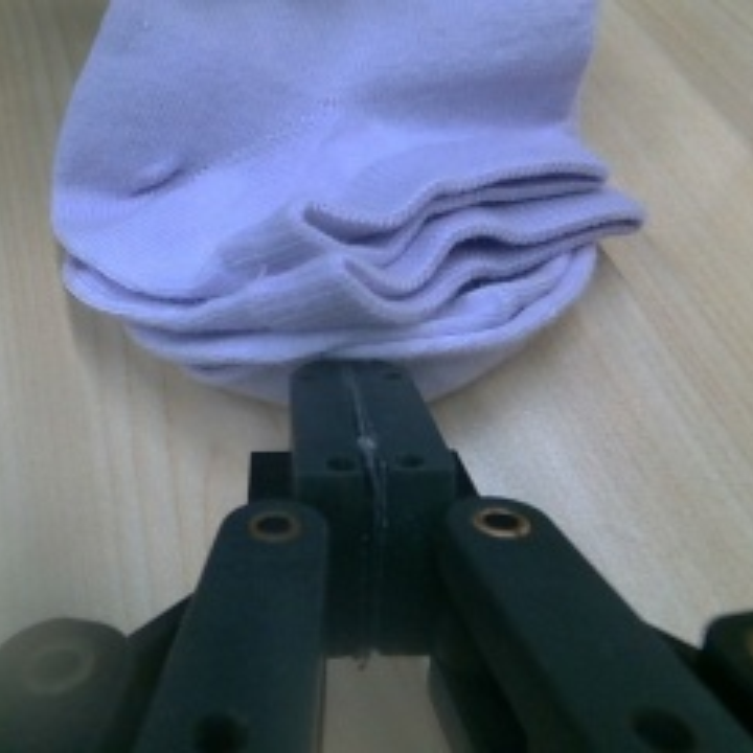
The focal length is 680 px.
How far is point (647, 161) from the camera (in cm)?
13.6
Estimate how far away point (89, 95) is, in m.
0.119
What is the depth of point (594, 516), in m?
0.106
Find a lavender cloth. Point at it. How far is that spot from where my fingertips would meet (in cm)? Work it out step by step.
Where the fingertips would meet: pixel (338, 428), depth ~ 11.2 cm
Lavender cloth: pixel (334, 199), depth ~ 10.3 cm
Forward = object depth - fingertip depth = 10.3 - 11.2 = -0.9 cm
Right of the fingertips ~ -0.1 cm
Down from the fingertips ~ -3.5 cm
Straight-line distance = sqrt(forward**2 + right**2 + down**2) = sqrt((-0.9)**2 + (-0.1)**2 + (-3.5)**2) = 3.6 cm
